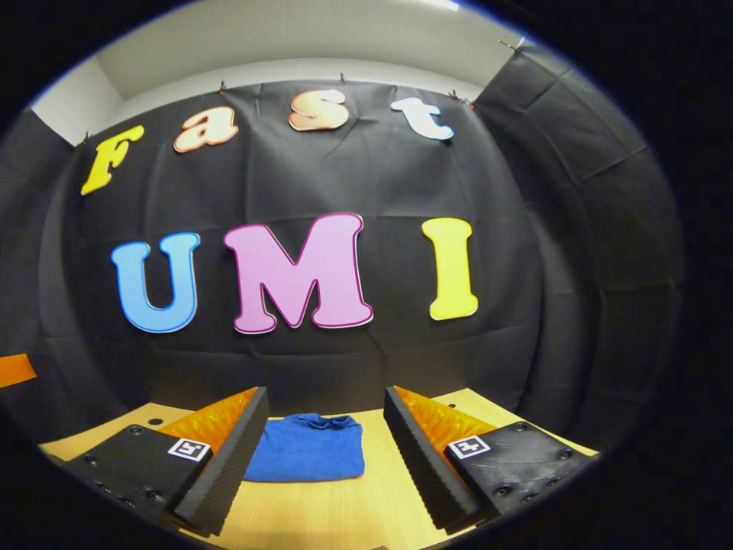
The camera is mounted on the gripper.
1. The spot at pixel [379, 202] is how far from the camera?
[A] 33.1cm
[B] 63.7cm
[B] 63.7cm
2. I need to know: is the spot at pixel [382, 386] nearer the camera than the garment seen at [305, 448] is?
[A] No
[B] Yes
[A] No
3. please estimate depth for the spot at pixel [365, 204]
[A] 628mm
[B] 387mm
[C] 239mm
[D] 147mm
[A] 628mm
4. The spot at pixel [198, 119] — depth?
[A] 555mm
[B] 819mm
[A] 555mm
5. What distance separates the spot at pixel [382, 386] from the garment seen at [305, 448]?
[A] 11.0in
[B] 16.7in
[A] 11.0in
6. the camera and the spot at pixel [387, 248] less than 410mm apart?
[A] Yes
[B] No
[B] No
